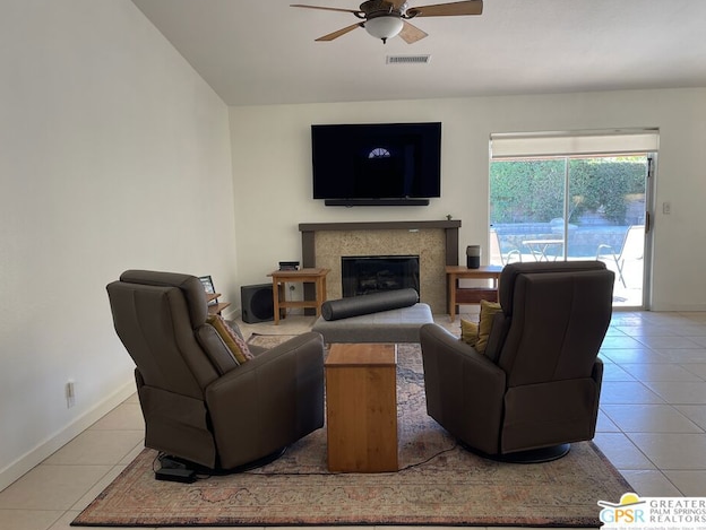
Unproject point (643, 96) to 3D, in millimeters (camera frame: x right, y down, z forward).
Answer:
(3366, -1956, 5407)

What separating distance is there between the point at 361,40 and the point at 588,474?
11.8 feet

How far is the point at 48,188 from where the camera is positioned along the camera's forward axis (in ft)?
8.29

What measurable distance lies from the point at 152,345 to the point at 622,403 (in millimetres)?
2844

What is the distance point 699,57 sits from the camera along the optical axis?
176 inches

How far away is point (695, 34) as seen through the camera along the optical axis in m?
3.98

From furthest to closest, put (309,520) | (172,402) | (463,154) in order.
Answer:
(463,154) > (172,402) > (309,520)

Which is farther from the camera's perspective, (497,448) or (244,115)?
(244,115)

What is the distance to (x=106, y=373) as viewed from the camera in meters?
3.09

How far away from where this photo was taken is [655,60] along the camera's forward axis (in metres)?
4.50

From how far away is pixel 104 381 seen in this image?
306 cm

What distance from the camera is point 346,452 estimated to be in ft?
7.32

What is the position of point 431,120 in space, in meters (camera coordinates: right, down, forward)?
(0.94, -1.74, 5.59)

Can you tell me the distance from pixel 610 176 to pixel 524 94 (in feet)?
4.83

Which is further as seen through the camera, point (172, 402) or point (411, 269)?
point (411, 269)

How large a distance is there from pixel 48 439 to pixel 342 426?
5.29 feet

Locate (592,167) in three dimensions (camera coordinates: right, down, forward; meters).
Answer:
(2.91, -1.18, 5.66)

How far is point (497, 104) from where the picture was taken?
18.1 ft

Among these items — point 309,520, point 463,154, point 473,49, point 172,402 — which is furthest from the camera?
point 463,154

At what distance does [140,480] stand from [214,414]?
1.76 ft

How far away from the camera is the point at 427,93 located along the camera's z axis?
5384mm

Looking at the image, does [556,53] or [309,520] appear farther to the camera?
[556,53]

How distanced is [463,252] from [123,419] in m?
4.14
